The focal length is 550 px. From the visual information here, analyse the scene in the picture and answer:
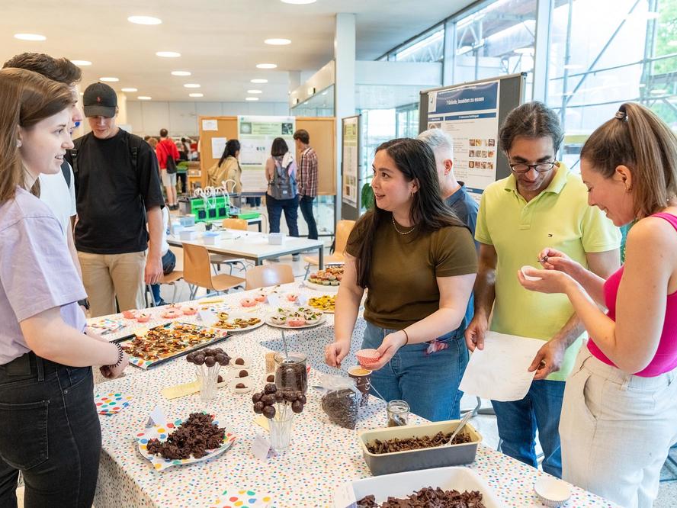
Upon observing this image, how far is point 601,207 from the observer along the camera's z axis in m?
1.28

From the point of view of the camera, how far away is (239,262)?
5424 millimetres

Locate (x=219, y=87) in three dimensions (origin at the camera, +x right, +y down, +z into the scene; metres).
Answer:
(-2.90, -4.09, 13.49)

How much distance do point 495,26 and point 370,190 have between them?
2011 mm

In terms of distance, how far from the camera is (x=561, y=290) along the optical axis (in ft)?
4.37

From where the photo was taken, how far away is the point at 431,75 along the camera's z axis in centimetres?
670

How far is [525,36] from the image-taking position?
477 cm

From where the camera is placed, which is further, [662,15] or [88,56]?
[88,56]

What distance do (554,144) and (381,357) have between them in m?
0.84

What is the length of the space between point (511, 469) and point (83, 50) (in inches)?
340

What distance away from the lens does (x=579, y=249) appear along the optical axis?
5.57ft

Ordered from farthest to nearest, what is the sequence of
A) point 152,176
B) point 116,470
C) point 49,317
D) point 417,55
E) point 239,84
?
point 239,84 > point 417,55 > point 152,176 > point 116,470 > point 49,317

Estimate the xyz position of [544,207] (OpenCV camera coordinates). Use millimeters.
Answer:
(653, -149, 1732)

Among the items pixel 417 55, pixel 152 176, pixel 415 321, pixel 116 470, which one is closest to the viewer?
pixel 116 470

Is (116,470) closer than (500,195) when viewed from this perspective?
Yes

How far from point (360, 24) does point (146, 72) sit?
572 centimetres

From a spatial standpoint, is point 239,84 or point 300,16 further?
point 239,84

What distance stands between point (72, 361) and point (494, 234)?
1.33 meters

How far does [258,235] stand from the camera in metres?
5.05

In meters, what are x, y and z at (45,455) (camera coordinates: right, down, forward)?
(-0.64, 0.44, 1.21)

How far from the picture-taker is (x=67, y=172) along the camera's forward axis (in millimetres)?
2347

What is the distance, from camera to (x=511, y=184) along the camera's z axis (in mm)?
1839

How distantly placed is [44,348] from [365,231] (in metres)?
1.03
